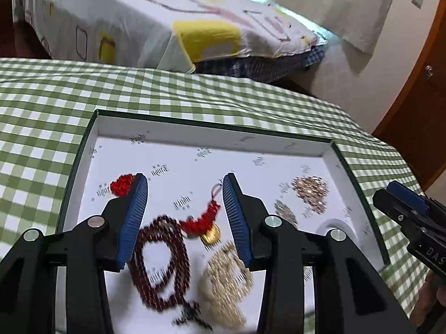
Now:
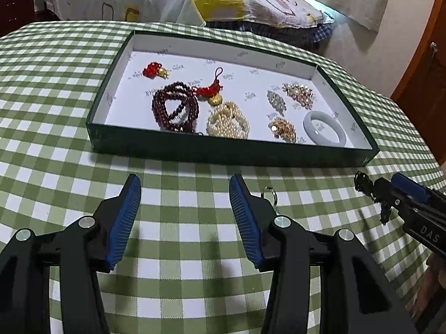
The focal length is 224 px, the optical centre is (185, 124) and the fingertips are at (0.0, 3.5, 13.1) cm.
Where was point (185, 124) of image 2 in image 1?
[172, 296]
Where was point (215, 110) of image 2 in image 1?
[211, 257]
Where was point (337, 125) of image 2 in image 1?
[350, 231]
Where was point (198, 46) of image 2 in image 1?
[187, 131]
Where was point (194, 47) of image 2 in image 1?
[181, 133]
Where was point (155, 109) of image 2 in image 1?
[135, 272]
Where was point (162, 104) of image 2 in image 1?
[142, 263]
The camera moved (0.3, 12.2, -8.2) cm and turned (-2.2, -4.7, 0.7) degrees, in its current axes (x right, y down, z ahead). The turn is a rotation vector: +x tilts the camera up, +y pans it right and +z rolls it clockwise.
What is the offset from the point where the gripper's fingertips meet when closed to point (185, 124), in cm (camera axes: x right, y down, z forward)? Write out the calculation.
In image 1: (172, 296)
Lens distortion: too large to triangulate
Depth ≈ 21.7 cm
Right of the camera = (x - centre x) × depth / focal length = (185 - 185) × 21.7 / 224 = 0.0 cm
Down from the camera = (y - centre y) × depth / focal length = (124 - 124) × 21.7 / 224 = 0.0 cm
From the fingertips = (right, down, depth) - fingertips = (0.0, 0.0, 21.7) - (0.0, 3.5, 13.1) = (0.0, -3.5, 8.6) cm
Between the fingers? no
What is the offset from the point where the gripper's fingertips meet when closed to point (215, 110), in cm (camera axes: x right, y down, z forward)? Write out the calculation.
In image 1: (211, 257)
Lens distortion: too large to triangulate
Depth ≈ 23.7 cm
Right of the camera = (x - centre x) × depth / focal length = (215 - 185) × 23.7 / 224 = 3.2 cm
Down from the camera = (y - centre y) × depth / focal length = (110 - 124) × 23.7 / 224 = -1.5 cm
From the fingertips = (right, down, depth) - fingertips = (3.2, -1.5, 23.7) - (0.0, 3.5, 13.1) = (3.2, -5.0, 10.6) cm
Between the fingers? no
